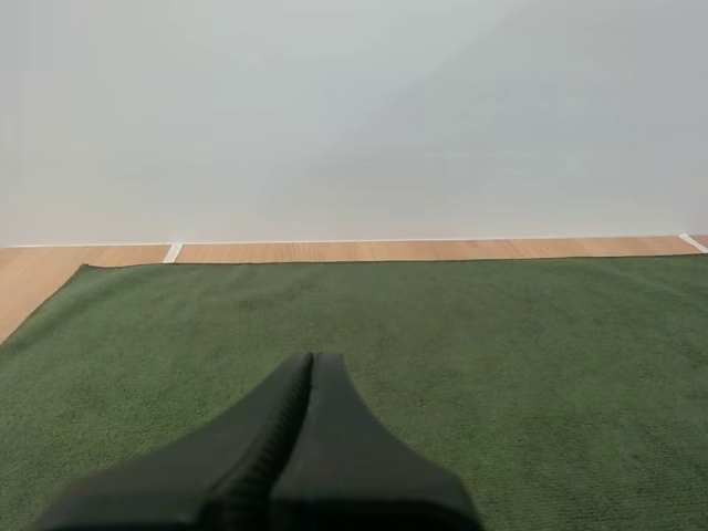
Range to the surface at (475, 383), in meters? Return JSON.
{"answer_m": 0.306}
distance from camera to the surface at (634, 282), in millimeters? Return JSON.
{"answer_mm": 426}
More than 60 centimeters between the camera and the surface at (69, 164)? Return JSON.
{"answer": false}
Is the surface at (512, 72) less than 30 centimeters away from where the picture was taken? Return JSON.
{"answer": false}
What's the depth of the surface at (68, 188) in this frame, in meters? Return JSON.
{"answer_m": 0.441}
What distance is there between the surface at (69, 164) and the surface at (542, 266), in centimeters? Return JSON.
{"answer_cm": 49.7}
